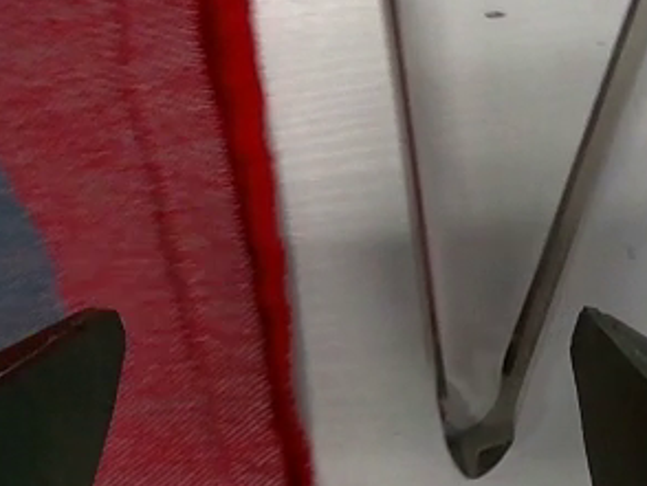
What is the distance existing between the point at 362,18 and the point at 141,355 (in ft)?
0.37

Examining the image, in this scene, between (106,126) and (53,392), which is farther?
(106,126)

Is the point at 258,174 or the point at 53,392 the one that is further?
the point at 258,174

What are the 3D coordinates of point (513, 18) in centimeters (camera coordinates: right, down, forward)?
(4.8, -5.7, 21.6)

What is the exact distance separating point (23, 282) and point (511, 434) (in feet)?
0.48

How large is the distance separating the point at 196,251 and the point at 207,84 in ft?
0.15

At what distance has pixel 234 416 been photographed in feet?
0.81

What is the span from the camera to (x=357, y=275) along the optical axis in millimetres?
243

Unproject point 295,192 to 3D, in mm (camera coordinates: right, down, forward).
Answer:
(-7, -14, 237)

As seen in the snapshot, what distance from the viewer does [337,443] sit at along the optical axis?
0.854 feet

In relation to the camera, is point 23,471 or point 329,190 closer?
point 23,471

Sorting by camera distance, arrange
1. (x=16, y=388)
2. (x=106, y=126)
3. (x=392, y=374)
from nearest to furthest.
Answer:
(x=16, y=388) < (x=106, y=126) < (x=392, y=374)

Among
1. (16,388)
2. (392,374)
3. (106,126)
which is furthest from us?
(392,374)

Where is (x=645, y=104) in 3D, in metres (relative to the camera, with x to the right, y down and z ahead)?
(0.083, -0.036, 0.217)

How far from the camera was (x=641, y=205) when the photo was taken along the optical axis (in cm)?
22.6

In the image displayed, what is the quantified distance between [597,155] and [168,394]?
138 mm

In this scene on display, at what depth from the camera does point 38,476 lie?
120mm

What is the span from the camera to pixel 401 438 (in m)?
0.26

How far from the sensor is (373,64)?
8.84 inches

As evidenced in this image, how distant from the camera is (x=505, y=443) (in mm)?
253

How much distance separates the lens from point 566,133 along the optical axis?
0.22m

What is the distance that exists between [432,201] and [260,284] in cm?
5.3

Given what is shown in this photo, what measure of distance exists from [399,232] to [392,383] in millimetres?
47
